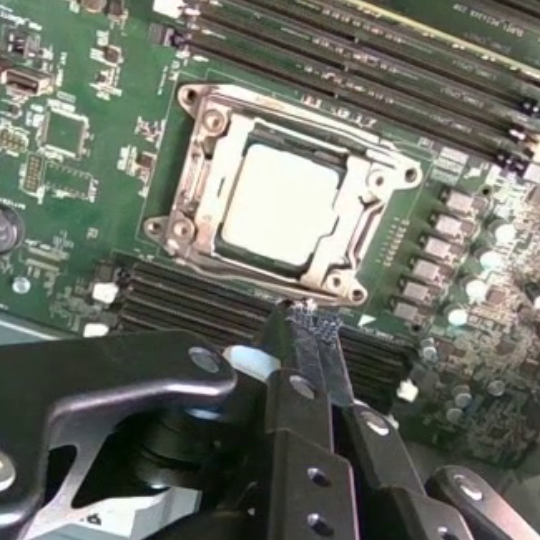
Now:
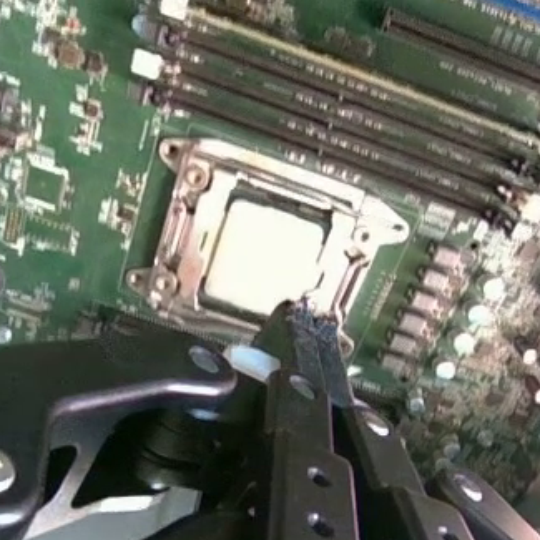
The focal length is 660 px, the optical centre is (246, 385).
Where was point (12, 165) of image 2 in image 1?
[33, 111]
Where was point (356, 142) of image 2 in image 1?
[371, 86]
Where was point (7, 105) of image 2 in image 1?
[29, 51]
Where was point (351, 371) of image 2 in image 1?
[364, 321]
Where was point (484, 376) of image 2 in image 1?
[495, 324]
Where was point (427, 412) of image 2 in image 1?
[439, 362]
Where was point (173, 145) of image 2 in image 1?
[192, 90]
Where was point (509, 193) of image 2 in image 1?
[521, 135]
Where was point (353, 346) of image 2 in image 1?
[366, 295]
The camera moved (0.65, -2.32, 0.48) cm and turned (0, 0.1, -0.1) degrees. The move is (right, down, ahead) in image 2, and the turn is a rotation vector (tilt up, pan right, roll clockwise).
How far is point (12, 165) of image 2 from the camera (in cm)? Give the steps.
Match in image 1: (33, 111)
Lens distortion: small
Corrected for the turn = (33, 111) rotated by (0, -0.1, 0.1) degrees = (32, 110)
Shift in y = 110 − 165 = -55 px
Pixels from centre = 110 − 385 = -275 px
Depth = (focal length × move down − pixels from centre × move ahead) / shift = (660 × (-2.32) − (-275) × 0.48) / (-55) = (-1531.2 − (-132)) / (-55) = -1399.2 / (-55) = 25.4 cm
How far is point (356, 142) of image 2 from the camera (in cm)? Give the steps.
Match in image 1: (371, 86)
Lens distortion: small
Corrected for the turn = (371, 86) rotated by (0, -0.1, 0.1) degrees = (370, 86)
Shift in y = 86 − 142 = -56 px
Pixels from centre = 86 − 385 = -299 px
Depth = (focal length × move down − pixels from centre × move ahead) / shift = (660 × (-2.32) − (-299) × 0.48) / (-56) = (-1531.2 − (-143.52)) / (-56) = -1387.68 / (-56) = 24.8 cm
